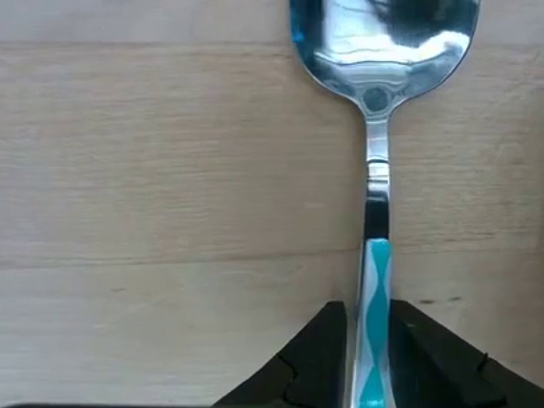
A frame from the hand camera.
from the fingertips, is the spoon at (376, 159) under 3 inches away
Answer: Yes
